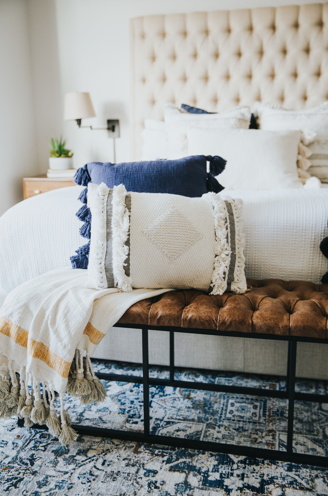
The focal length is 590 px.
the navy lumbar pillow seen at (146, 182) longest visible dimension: 0.6 m
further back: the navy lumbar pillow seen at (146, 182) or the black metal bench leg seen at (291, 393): The navy lumbar pillow
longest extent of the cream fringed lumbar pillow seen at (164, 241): 0.5 m
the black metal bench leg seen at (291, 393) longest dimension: 0.4 m
